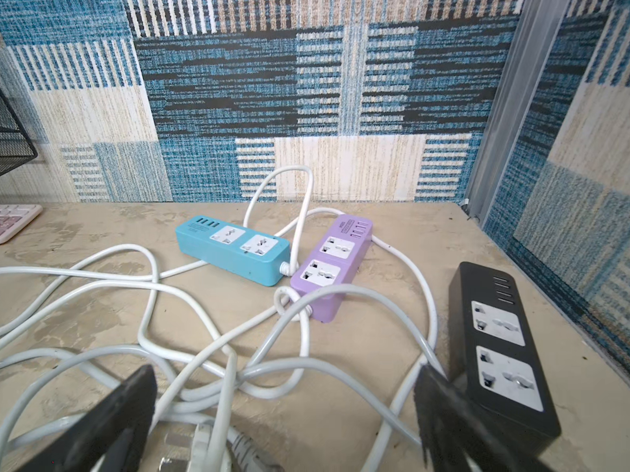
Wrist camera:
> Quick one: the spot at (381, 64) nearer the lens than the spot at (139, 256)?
No
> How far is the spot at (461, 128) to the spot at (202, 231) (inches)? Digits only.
16.9
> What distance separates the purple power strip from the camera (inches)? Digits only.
11.9
